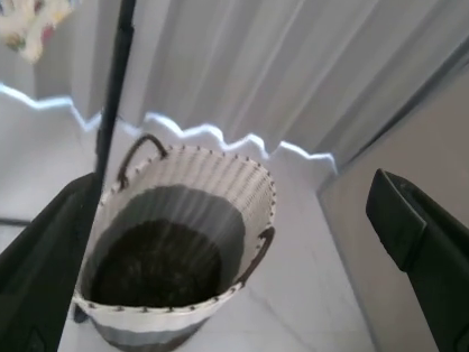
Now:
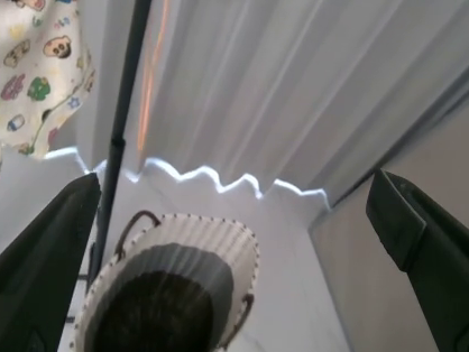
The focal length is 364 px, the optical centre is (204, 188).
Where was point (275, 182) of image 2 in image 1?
[281, 144]
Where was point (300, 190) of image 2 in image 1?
[307, 153]
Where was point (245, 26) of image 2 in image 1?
out of view
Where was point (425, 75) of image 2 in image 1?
[446, 20]
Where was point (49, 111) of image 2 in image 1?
[43, 3]
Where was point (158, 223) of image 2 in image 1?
[165, 155]
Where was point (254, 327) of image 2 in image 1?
[262, 287]
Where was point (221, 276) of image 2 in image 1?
[230, 224]
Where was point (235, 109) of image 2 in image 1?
[243, 55]
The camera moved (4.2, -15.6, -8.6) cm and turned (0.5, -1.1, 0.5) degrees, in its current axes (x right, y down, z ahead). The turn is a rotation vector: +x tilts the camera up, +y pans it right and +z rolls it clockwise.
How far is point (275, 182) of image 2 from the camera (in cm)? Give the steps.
Same point in image 1: (281, 144)
Lens distortion: small
Corrected for the turn = (281, 144) rotated by (-0.5, 1.1, -0.5) degrees = (288, 146)
Shift in y = 146 - 182 = -36 px
Pixels from centre = 146 - 188 = -42 px
Depth = (focal length × move down - pixels from centre × move ahead) / shift = (364 × (-15.6) - (-42) × (-8.6)) / (-36) = (-5678.4 - 361.2) / (-36) = -6039.6 / (-36) = 167.8 cm
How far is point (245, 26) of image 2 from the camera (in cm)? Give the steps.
Same point in image 1: out of view, so can't triangulate
Depth ≈ 108.2 cm
